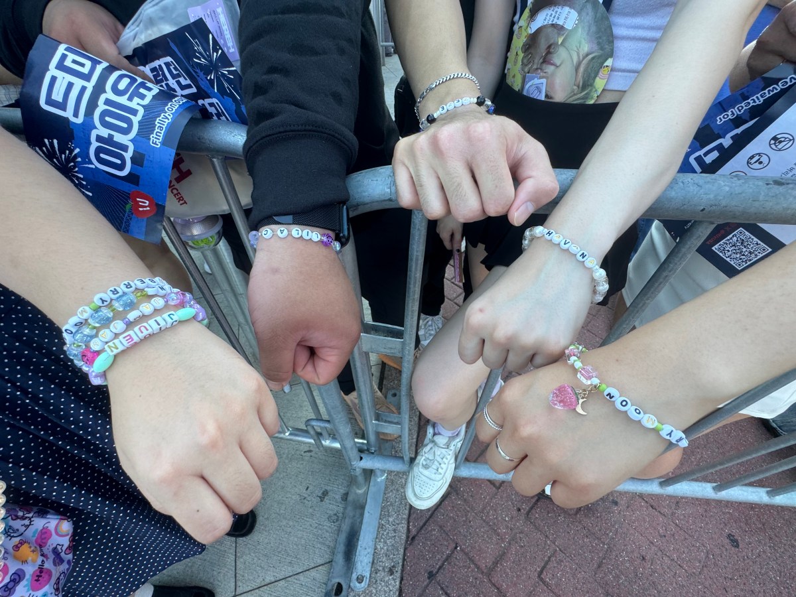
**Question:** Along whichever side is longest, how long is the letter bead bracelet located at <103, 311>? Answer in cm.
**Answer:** 6.6

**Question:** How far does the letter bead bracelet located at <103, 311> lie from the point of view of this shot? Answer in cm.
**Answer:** 24.5

